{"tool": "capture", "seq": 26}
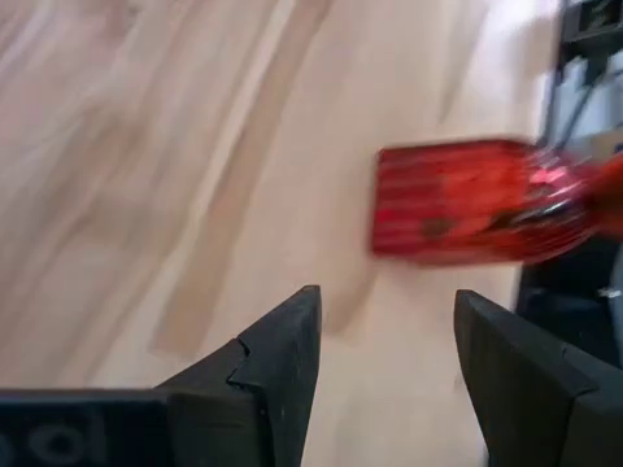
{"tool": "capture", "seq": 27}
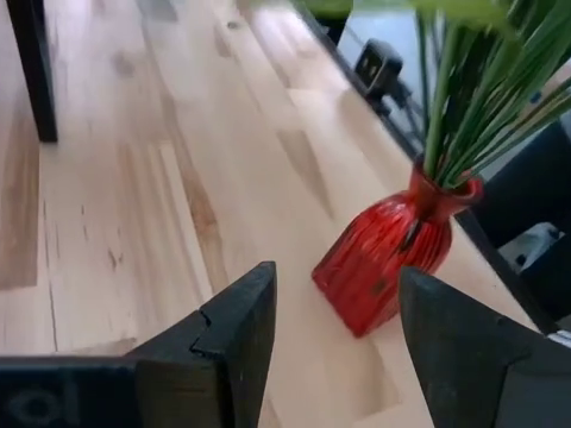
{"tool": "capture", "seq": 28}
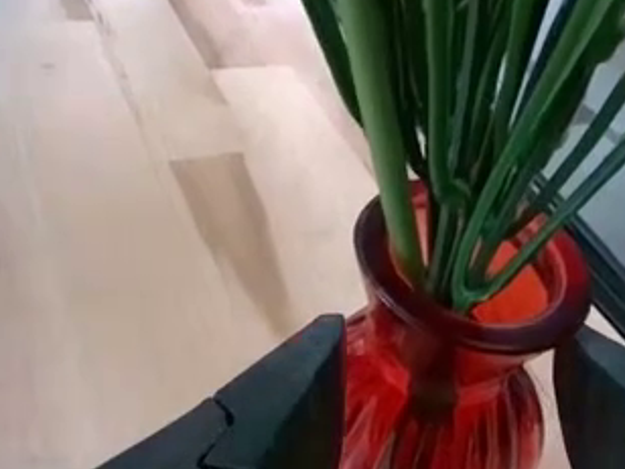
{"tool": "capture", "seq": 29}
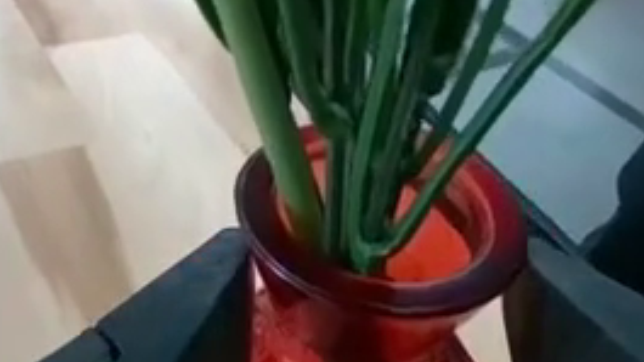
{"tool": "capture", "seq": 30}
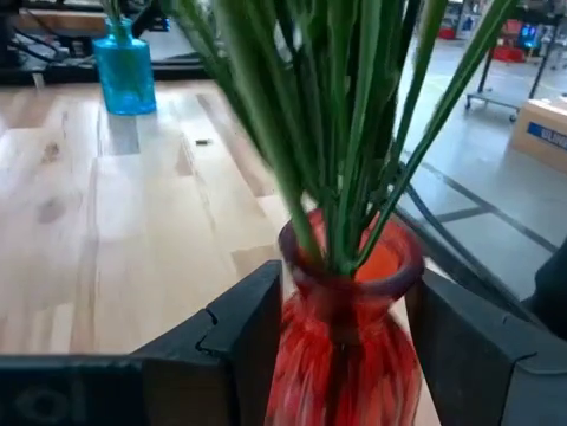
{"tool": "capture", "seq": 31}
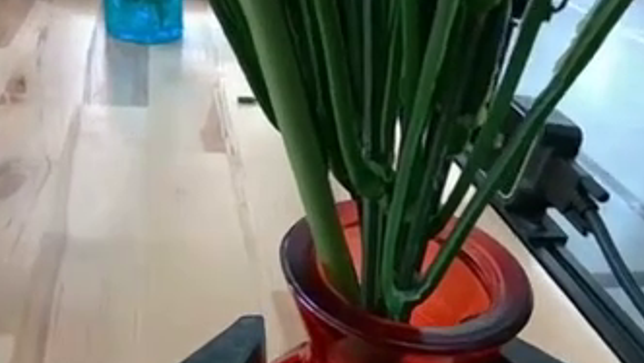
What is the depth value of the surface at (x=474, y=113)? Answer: 8.1cm
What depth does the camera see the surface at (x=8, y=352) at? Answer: 20.3cm
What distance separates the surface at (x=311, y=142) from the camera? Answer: 8.2cm
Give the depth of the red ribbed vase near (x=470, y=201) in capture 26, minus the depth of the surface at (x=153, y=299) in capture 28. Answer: -6.1cm
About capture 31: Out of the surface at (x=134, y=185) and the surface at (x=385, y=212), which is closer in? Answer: the surface at (x=385, y=212)
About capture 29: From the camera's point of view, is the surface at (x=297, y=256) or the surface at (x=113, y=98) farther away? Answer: the surface at (x=113, y=98)
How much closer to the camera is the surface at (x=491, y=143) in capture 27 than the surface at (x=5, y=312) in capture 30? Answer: 5.5cm
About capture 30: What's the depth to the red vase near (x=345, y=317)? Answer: 9.1cm
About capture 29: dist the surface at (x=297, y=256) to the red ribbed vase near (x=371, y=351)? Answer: 1.5cm
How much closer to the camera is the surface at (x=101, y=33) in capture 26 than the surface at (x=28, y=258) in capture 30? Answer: 12.7cm
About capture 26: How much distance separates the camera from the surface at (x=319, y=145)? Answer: 17.4cm
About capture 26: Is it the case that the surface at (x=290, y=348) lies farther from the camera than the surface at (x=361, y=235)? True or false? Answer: false
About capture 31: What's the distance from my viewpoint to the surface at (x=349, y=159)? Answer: 8.2cm
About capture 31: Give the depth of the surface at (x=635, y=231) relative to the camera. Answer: 215.9cm
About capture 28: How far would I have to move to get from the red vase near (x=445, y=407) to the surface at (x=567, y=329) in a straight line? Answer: 2.5cm
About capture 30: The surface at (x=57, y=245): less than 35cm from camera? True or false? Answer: true
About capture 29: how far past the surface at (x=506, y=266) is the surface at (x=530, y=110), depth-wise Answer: 192.9cm
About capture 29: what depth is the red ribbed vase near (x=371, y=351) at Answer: 9.6cm
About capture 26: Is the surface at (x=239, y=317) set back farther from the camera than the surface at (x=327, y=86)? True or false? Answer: false
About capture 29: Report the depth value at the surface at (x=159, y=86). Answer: 31.2cm
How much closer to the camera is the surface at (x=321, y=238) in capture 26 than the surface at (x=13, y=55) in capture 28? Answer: 14.8cm
